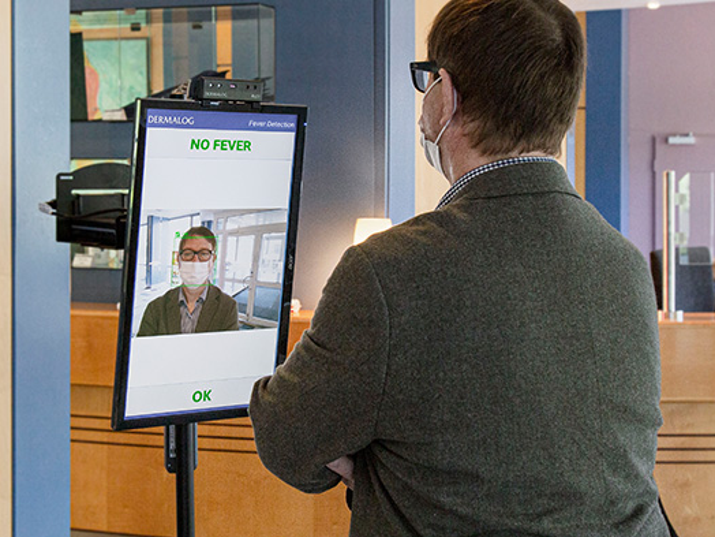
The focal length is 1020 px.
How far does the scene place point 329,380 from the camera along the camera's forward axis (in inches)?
51.8

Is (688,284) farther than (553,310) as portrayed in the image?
Yes

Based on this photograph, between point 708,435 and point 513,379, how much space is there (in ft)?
11.4

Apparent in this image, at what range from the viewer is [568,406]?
1323 mm

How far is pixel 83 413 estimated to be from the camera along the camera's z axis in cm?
469

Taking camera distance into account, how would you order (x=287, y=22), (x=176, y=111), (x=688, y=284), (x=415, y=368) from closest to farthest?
1. (x=415, y=368)
2. (x=176, y=111)
3. (x=287, y=22)
4. (x=688, y=284)

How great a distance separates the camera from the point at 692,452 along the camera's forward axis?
4470 millimetres

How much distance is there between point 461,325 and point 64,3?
1.73m

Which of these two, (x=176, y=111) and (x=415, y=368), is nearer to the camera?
(x=415, y=368)

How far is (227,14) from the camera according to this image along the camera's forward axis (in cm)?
506

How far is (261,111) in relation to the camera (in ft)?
7.73

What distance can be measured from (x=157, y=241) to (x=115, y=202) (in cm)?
17

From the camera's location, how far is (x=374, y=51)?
498 centimetres

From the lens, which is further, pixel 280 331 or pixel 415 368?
pixel 280 331

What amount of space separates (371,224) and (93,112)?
1.70m

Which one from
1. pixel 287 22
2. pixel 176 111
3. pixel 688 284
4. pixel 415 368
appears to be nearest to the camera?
pixel 415 368

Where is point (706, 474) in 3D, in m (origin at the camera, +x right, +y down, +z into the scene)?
(1.51, 0.89, 4.47)

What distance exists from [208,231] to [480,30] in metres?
1.08

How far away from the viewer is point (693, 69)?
12373mm

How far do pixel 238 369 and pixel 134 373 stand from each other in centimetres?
26

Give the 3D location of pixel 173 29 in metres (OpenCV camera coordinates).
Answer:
(-0.93, -1.22, 5.14)

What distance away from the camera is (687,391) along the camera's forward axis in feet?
14.4

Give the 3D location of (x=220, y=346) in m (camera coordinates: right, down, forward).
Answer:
(-0.32, 0.18, 2.38)
